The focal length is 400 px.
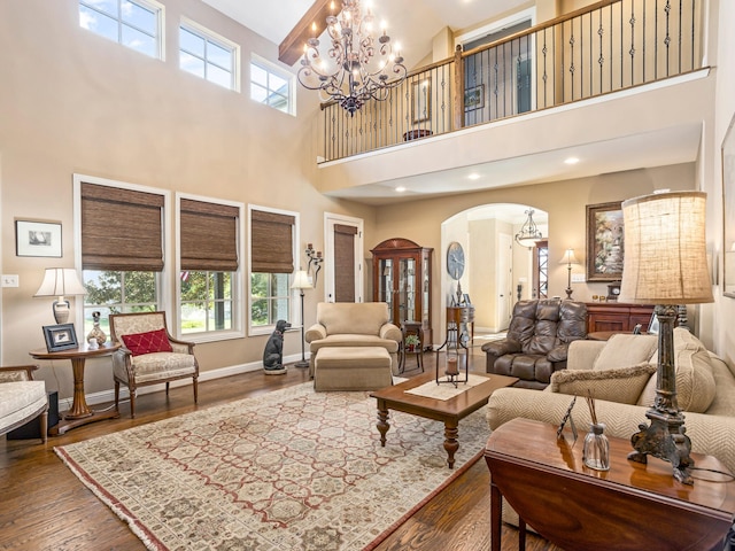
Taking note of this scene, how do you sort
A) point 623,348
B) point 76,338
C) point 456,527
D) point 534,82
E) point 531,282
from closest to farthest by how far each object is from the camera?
point 456,527 < point 623,348 < point 76,338 < point 534,82 < point 531,282

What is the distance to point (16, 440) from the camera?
3.05 m

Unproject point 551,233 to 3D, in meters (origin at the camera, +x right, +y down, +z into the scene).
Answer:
(2.64, -0.60, 5.66)

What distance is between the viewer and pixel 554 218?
5648mm

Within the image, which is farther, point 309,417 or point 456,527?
point 309,417

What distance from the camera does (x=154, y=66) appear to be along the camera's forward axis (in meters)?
4.38

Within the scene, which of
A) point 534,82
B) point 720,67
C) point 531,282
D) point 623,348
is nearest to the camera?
point 623,348

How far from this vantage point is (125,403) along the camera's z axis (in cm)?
398

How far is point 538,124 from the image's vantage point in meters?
4.22

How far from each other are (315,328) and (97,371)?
2.29m

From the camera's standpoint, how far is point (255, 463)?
2625mm

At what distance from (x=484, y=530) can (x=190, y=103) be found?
5.05 metres

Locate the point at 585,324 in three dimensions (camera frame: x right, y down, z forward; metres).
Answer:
(2.32, 0.52, 4.22)

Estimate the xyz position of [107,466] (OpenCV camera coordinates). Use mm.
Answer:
(-1715, 1261, 2607)

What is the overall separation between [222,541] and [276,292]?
13.6 feet

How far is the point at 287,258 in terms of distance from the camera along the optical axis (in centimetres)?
580

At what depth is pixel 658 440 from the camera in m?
1.32

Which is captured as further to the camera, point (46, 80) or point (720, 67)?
point (46, 80)

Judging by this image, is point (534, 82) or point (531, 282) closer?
point (534, 82)

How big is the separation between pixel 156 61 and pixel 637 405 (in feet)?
17.5

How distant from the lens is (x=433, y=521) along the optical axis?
79.0 inches

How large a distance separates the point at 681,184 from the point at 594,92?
1.83m

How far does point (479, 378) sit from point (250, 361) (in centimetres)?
324
